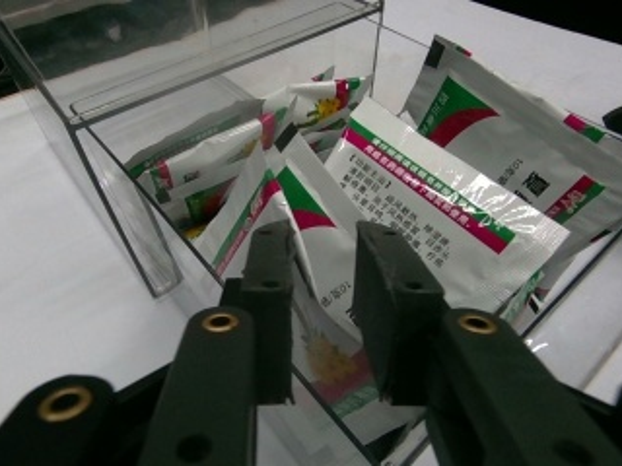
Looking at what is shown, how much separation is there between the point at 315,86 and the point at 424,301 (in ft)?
0.535

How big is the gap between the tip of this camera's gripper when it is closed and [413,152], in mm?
45

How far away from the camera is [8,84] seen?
1506 millimetres

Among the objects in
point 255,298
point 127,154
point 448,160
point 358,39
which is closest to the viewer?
point 255,298

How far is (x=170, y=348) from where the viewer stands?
203mm

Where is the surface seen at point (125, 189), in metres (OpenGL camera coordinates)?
(-0.070, 0.016, -0.154)

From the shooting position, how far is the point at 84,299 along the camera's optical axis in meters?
0.219

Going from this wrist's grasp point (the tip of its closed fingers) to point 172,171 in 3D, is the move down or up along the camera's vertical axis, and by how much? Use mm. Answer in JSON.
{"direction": "up", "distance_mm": 32}

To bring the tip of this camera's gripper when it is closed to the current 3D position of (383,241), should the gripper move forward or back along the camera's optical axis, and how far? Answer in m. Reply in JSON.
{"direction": "back", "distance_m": 0.022}

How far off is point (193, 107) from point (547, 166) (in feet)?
0.432

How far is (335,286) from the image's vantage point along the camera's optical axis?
0.384 feet

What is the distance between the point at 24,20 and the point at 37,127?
0.325 feet

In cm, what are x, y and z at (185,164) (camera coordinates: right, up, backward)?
(-5.0, 2.8, -16.6)

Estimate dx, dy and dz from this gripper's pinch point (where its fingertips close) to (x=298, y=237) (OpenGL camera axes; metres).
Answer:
(-0.005, 0.006, -0.006)

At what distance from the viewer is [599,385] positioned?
198 mm

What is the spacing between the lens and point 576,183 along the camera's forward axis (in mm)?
144

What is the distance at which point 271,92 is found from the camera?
0.648 feet

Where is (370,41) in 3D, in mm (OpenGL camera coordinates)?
(29, 94, -209)

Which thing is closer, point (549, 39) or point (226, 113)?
point (226, 113)

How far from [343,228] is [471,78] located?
0.076 meters

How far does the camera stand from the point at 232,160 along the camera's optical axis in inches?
6.94

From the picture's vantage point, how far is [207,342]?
6.1cm

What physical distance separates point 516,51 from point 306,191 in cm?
37.6

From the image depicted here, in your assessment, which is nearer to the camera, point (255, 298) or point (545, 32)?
point (255, 298)

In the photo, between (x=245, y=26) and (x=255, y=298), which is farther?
(x=245, y=26)

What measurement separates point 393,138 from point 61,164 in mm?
264

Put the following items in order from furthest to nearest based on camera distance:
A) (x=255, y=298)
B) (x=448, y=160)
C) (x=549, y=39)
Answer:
1. (x=549, y=39)
2. (x=448, y=160)
3. (x=255, y=298)
